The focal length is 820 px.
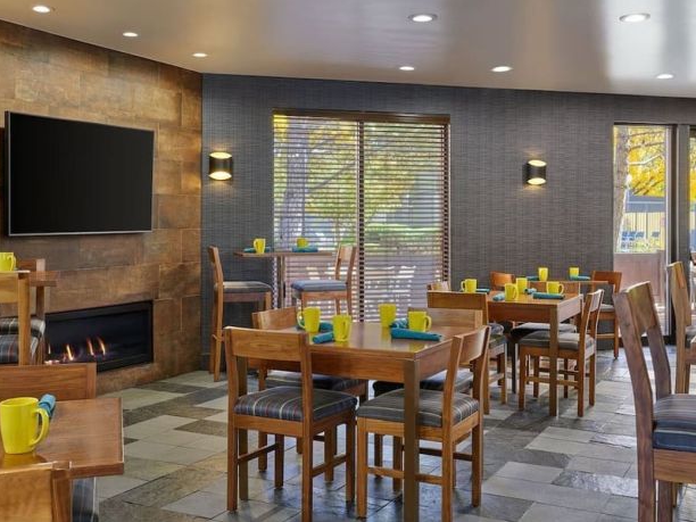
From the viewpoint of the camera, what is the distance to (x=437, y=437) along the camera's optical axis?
129 inches

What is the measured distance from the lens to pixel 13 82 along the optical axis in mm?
5627

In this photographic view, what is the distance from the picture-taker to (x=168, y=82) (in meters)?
6.92

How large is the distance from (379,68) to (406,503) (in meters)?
4.71

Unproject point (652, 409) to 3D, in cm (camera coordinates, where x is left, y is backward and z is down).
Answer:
(-94, -252, 46)

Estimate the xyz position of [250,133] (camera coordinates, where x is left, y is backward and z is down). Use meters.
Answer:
(0.88, -7.41, -1.16)

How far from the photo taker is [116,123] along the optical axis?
254 inches

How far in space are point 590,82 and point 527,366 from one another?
3.39 metres

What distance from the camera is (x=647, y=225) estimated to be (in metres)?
9.03

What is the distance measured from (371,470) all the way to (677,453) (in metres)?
1.36

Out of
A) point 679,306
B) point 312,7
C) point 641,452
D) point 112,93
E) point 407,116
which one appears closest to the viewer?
point 641,452

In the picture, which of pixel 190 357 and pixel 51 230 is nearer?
pixel 51 230

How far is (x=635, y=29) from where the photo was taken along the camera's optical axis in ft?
18.9

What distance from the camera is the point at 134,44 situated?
618 cm

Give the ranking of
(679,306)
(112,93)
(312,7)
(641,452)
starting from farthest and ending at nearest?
(112,93)
(312,7)
(679,306)
(641,452)

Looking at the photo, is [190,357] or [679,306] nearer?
[679,306]

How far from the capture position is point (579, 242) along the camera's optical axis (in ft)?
28.1

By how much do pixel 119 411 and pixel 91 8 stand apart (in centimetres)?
374

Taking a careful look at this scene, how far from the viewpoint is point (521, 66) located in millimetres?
7095

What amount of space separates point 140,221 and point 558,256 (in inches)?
171

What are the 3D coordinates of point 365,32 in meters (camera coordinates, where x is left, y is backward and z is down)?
(-0.13, -5.82, -1.63)

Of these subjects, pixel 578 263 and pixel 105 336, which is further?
pixel 578 263

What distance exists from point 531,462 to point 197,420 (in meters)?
2.23
